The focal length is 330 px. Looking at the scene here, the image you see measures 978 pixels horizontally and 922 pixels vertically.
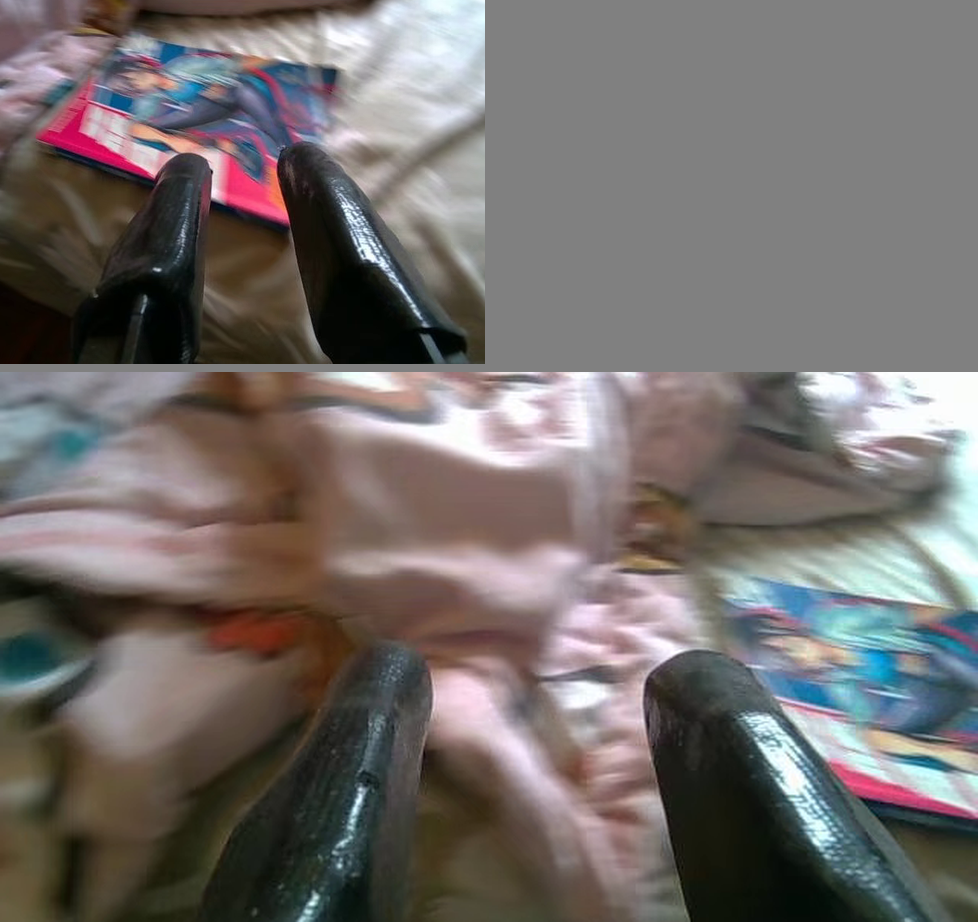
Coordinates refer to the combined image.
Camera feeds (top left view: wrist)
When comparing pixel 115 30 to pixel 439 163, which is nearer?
pixel 439 163

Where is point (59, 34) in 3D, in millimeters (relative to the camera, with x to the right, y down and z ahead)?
(-186, -150, 324)

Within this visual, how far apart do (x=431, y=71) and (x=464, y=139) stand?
0.287 feet

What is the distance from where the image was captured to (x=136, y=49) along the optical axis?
314 millimetres

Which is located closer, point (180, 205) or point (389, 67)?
point (180, 205)

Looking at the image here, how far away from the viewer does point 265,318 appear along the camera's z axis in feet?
0.70

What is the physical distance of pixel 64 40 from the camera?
318 mm

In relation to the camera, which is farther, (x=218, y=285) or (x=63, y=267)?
(x=63, y=267)

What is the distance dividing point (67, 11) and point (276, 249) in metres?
0.32

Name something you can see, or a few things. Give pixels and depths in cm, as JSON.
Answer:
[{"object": "book", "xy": [193, 117], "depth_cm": 25.9}]

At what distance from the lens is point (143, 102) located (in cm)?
27.2

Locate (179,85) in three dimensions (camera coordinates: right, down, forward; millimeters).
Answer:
(-56, -85, 283)

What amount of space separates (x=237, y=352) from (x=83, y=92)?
0.803ft

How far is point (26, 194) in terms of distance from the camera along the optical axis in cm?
26.0

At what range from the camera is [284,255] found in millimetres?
210

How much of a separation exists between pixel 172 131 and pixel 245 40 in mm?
154

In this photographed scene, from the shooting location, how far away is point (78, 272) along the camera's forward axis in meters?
0.28

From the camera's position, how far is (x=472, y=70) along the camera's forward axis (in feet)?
1.00
